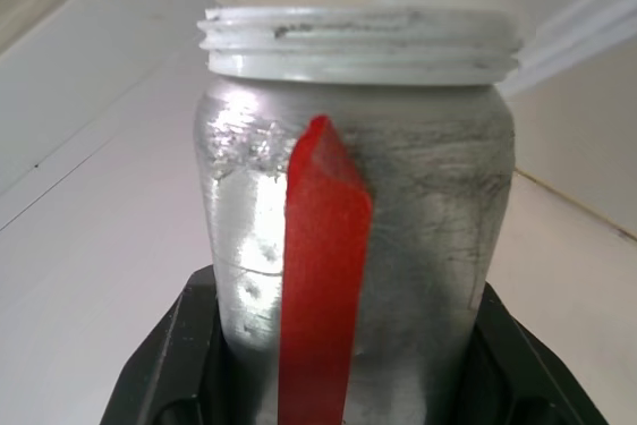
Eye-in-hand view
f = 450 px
depth from camera for the lid
Answer in centimeters.
=> 5.3 cm
Figure out the length of the lid. Answer in centimeters.
=> 4.2 cm
